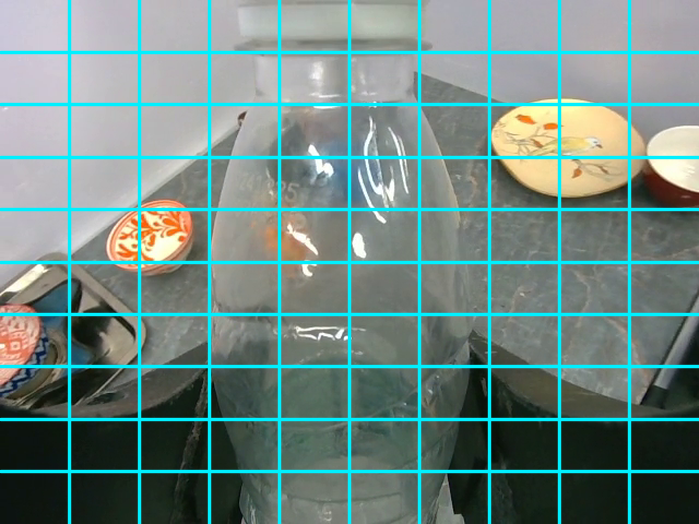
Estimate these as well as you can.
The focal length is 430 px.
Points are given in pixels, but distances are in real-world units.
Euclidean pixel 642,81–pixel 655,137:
12cm
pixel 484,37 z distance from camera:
70cm
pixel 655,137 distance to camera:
53cm
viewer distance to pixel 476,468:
10cm
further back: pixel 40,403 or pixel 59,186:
pixel 59,186
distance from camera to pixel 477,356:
10cm
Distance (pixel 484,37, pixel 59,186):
69cm
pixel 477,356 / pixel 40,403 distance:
58cm
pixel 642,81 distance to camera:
59cm
